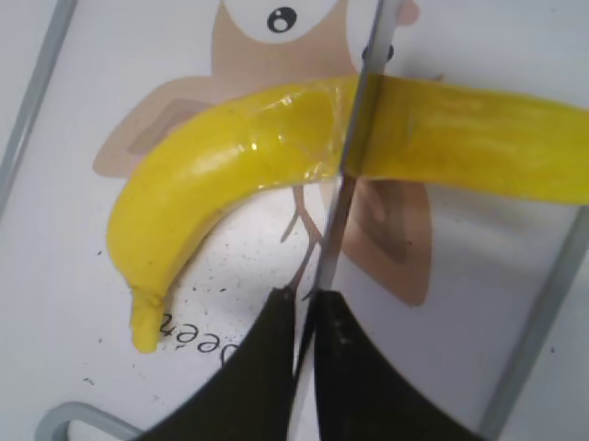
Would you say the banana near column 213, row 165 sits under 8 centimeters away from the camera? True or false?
False
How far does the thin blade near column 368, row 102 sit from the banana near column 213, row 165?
Just about 5.2 centimeters.
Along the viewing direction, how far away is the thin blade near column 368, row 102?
Looks like 13.7 centimeters.
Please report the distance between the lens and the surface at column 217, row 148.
The surface at column 217, row 148 sits about 14.1 centimeters away.
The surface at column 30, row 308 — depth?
Approximately 18.8 centimeters.
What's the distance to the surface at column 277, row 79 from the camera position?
The camera is 17.2 centimeters from the surface at column 277, row 79.
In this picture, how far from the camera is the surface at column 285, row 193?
I'd say 17.2 centimeters.
